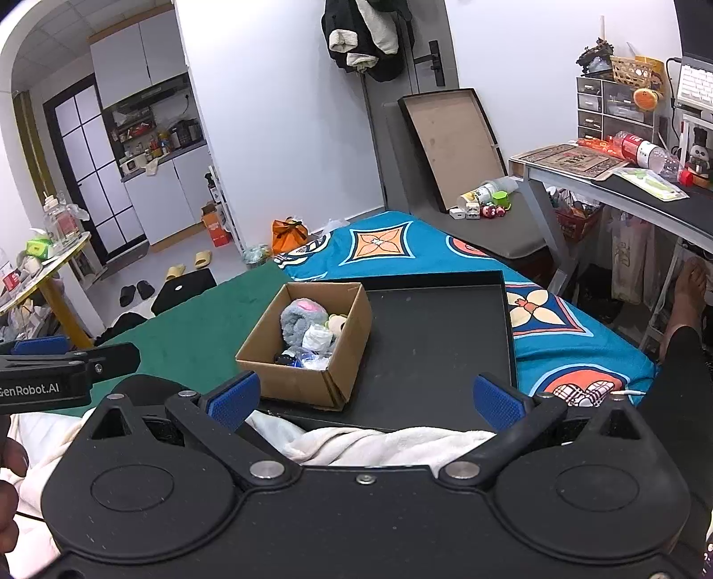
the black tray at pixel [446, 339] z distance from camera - 0.55 m
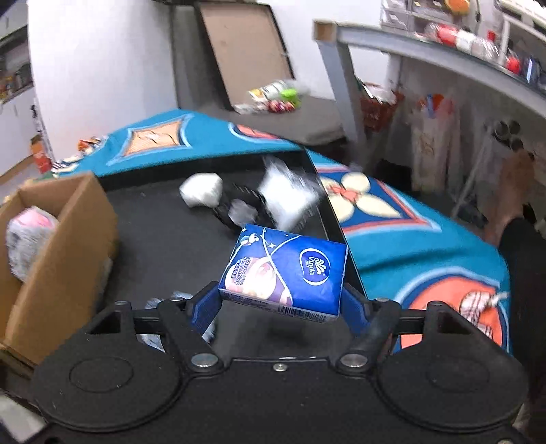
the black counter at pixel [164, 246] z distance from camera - 0.26 m
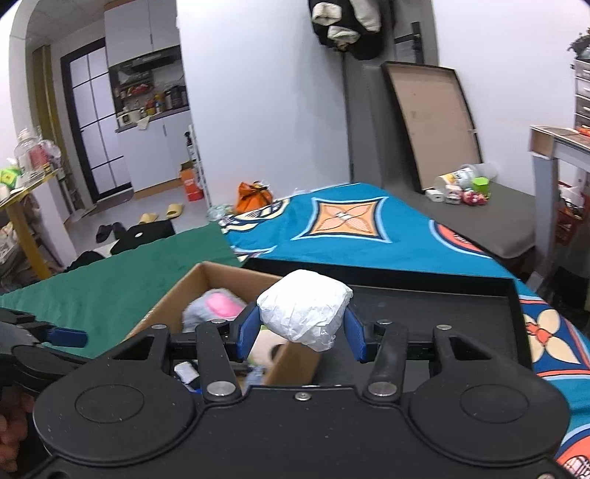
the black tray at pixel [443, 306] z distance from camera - 0.33 m
